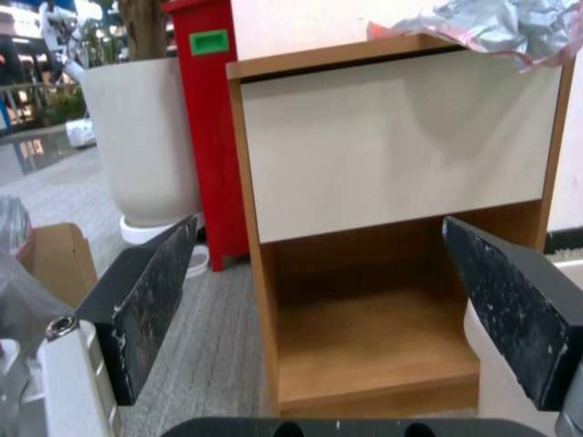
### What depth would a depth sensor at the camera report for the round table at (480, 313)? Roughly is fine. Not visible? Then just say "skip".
skip

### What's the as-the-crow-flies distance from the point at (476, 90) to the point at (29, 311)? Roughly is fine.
Roughly 75 cm.

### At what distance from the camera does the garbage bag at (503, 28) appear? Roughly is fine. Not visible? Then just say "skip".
Around 28 cm.

